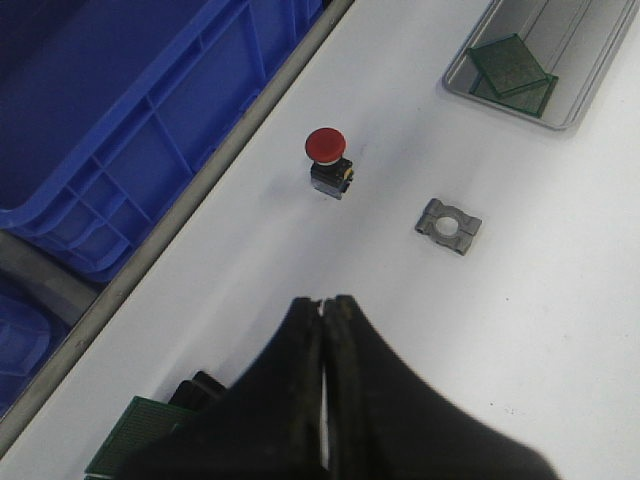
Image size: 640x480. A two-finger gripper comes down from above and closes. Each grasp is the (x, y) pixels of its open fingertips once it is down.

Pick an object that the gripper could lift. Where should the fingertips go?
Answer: [[300, 168], [358, 153]]

